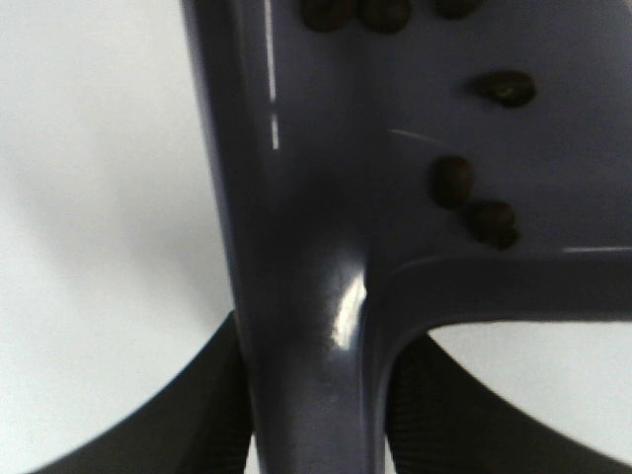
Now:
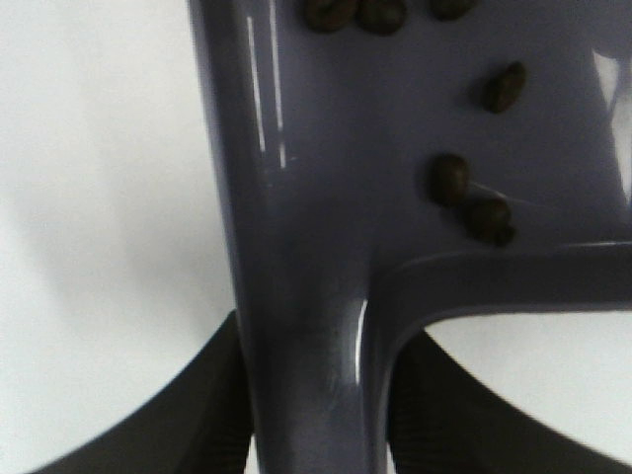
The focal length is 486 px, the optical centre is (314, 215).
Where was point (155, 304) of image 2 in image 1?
[163, 281]
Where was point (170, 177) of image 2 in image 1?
[154, 149]
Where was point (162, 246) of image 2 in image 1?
[159, 221]
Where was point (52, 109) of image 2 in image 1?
[30, 95]
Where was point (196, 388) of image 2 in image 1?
on the gripper
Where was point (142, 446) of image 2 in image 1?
on the gripper
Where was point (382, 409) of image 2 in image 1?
on the gripper
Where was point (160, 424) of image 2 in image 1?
on the gripper
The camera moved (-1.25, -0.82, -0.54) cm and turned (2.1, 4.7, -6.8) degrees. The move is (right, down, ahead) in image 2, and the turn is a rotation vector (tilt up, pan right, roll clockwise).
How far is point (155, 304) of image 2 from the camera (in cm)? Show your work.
Match in image 1: (163, 281)
Lens distortion: small
Without the rotation = (163, 281) rotated by (-2.1, -4.7, 6.8) degrees = (109, 280)
Parallax in x = 109 − 155 = -46 px
Pixels from centre = 109 − 314 = -205 px
Depth = (focal length × move right − pixels from centre × move ahead) ÷ parallax = (486 × (-1.25) − (-205) × (-0.54)) ÷ (-46) = (-607.5 − 110.7) ÷ (-46) = -718.2 ÷ (-46) = 15.6 cm
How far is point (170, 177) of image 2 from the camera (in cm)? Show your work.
Match in image 1: (154, 149)
Lens distortion: small
Without the rotation = (154, 149) rotated by (-2.1, -4.7, 6.8) degrees = (118, 144)
Parallax in x = 118 − 170 = -52 px
Pixels from centre = 118 − 314 = -196 px
Depth = (focal length × move right − pixels from centre × move ahead) ÷ parallax = (486 × (-1.25) − (-196) × (-0.54)) ÷ (-52) = (-607.5 − 105.84) ÷ (-52) = -713.34 ÷ (-52) = 13.7 cm
